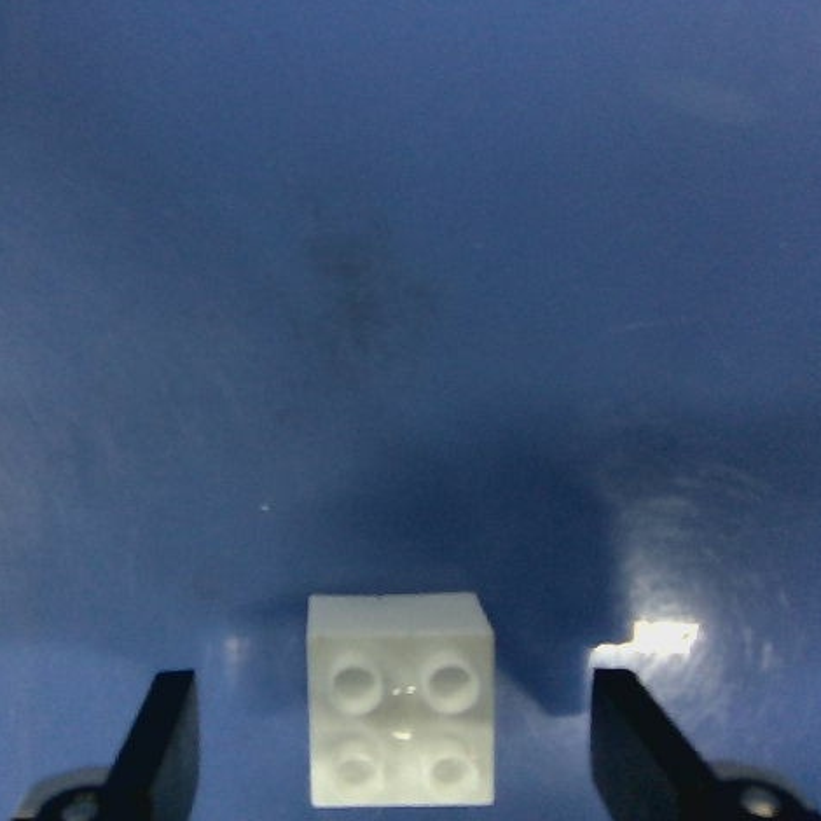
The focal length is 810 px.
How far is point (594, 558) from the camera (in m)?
0.160
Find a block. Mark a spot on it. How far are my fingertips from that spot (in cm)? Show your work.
Where the fingertips would meet: pixel (399, 695), depth ≈ 16.0 cm
Block: pixel (399, 662), depth ≈ 14.3 cm
Ahead = object depth - fingertip depth = 14.3 - 16.0 = -1.7 cm
Right of the fingertips ≈ -0.1 cm
Down from the fingertips ≈ -1.2 cm
Distance = √(ahead² + right² + down²) = √((-1.7)² + (-0.1)² + (-1.2)²) = 2.1 cm
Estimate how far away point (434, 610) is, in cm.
15.3
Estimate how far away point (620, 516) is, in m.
0.159
